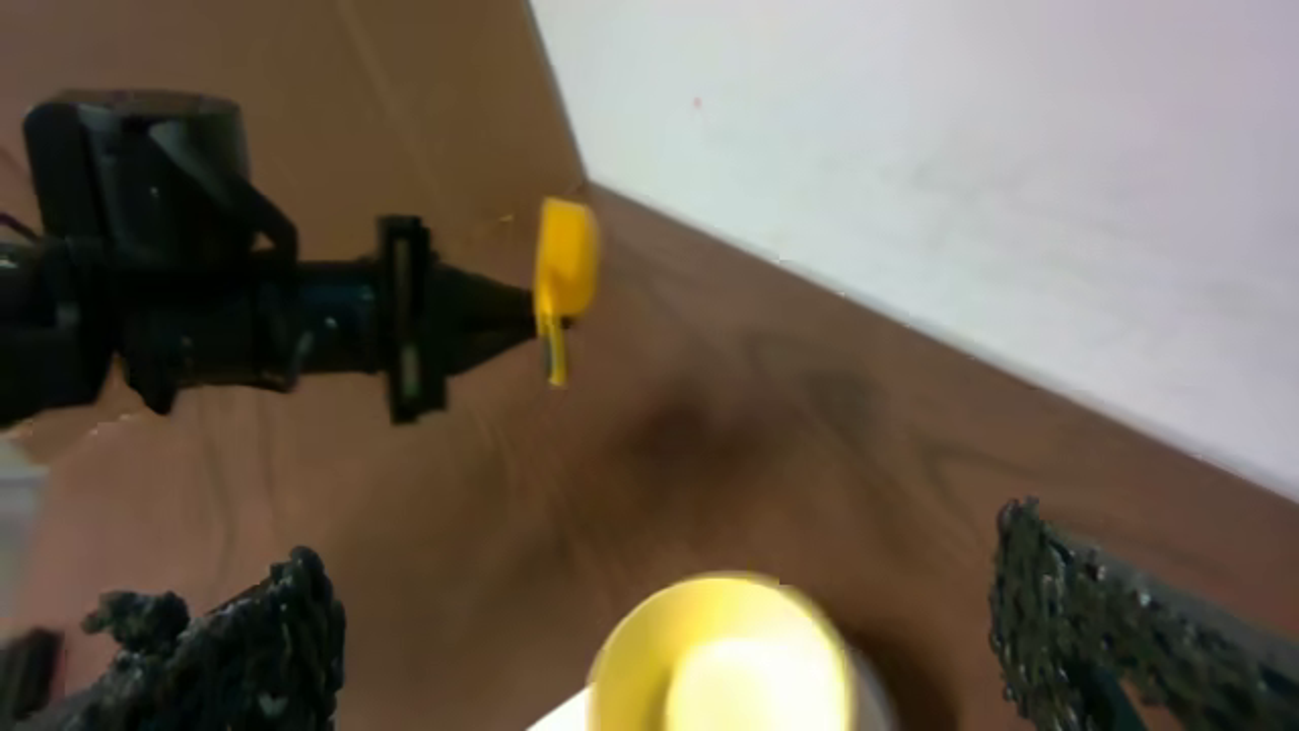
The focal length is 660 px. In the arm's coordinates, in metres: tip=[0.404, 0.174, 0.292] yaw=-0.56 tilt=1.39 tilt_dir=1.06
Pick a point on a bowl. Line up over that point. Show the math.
Bowl: at (721, 650)
Where the gripper would land: below the image
Gap right in the image ≈ -0.019 m
Gap up in the image ≈ 0.137 m
Image right, in the arm's axes = (cos(yaw), sin(yaw)) = (cos(-0.56), sin(-0.56)) = (0.847, -0.531)
Image up, in the arm's axes = (-sin(yaw), cos(yaw)) = (0.531, 0.847)
Move = gap right · image right + gap up · image up = -0.019 · (0.847, -0.531) + 0.137 · (0.531, 0.847) = (0.057, 0.126) m
Goal = tip + move = (0.404, 0.174) + (0.057, 0.126) = (0.461, 0.300) m
Length of the move = √(0.057² + 0.126²) = 0.138 m
Already lined up (within 0.02 m)? 0.138 ≥ 0.02, so no
